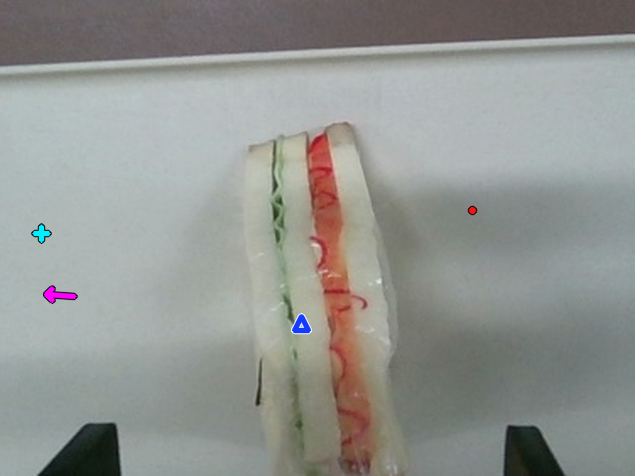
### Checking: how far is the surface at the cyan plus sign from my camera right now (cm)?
The surface at the cyan plus sign sits about 30.2 cm away.

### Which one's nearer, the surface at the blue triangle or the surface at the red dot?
That would be the surface at the blue triangle.

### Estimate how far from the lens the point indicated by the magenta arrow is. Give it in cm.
The camera is 30.8 cm from the point indicated by the magenta arrow.

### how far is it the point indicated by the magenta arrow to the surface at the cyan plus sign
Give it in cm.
About 2.8 cm apart.

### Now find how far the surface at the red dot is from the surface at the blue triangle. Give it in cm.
It comes to 10.4 cm.

